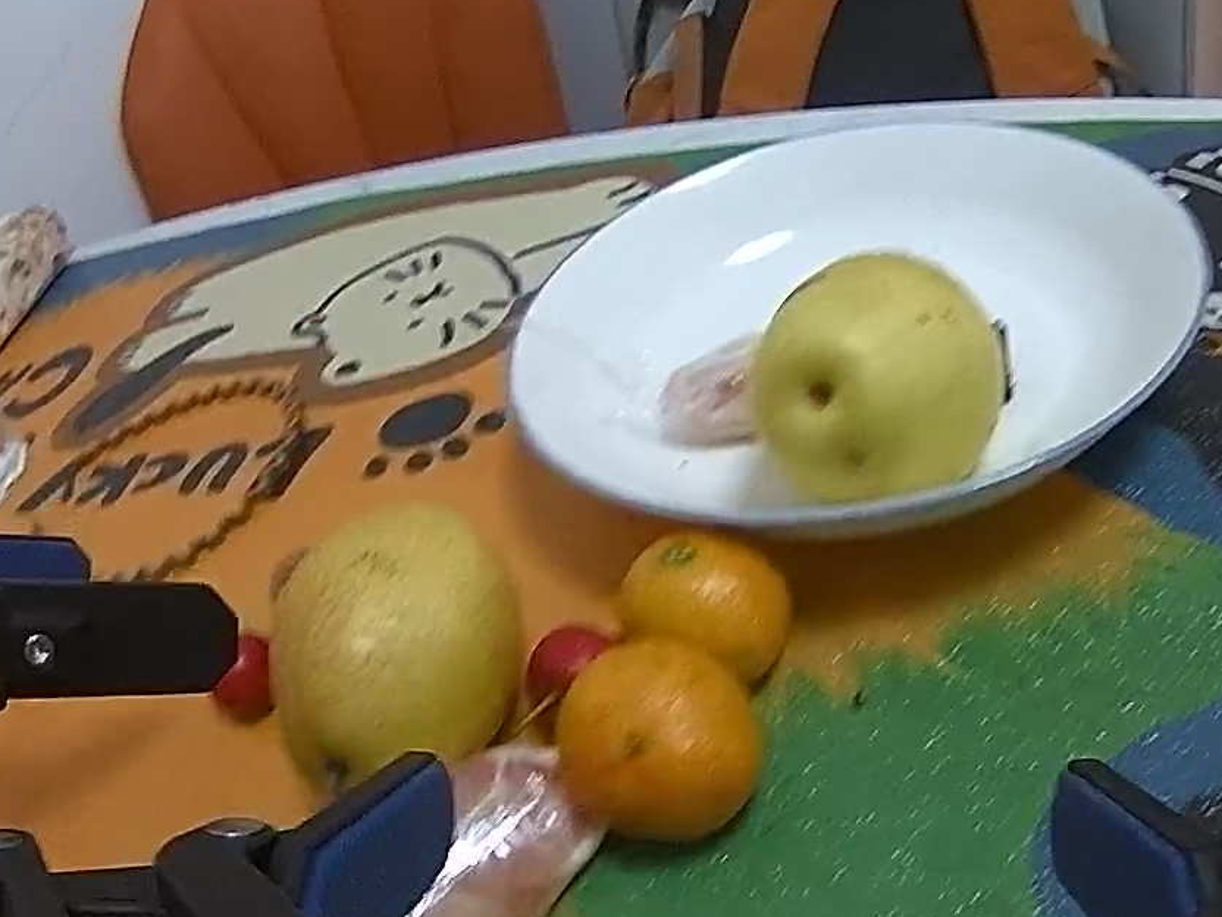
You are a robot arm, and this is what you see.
If someone meant to list the yellow fruit at (401, 647) and the orange at (661, 739) from left to right but mistakenly went right to left, which would they name first, the yellow fruit at (401, 647) or the orange at (661, 739)?
Answer: the orange
Numbering them 1 and 2 from the left in this photo, which gets number 1, the orange at (661, 739) or the yellow fruit at (401, 647)?
Answer: the yellow fruit
